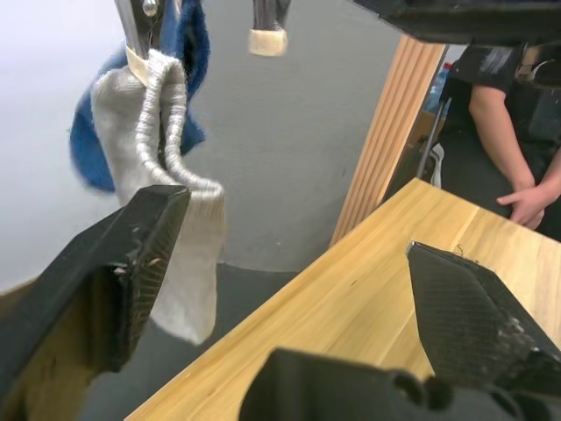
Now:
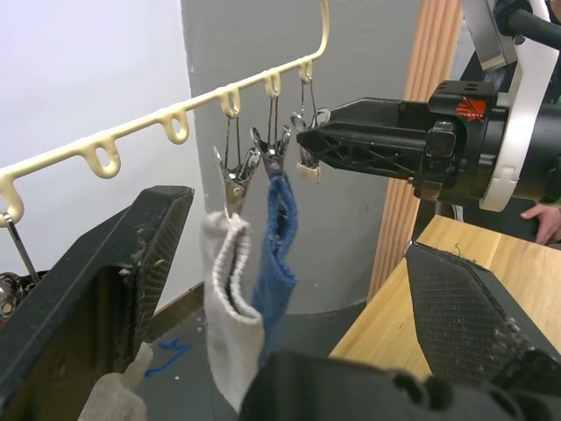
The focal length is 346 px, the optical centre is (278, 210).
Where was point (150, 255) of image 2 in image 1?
on the gripper
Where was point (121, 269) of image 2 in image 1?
on the gripper
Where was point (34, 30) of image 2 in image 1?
out of view
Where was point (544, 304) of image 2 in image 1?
[512, 282]
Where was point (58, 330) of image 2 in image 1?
on the gripper
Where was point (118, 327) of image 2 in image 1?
on the gripper
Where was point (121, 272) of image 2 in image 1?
on the gripper
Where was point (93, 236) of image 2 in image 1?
on the gripper
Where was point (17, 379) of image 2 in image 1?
on the gripper
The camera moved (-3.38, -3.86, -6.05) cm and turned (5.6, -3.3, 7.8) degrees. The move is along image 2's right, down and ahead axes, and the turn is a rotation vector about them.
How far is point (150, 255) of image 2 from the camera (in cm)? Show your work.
In image 1: it moves with the camera, so can't triangulate
Depth: about 6.8 cm
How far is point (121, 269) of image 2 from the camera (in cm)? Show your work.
In image 1: it moves with the camera, so can't triangulate
Depth: about 6.3 cm
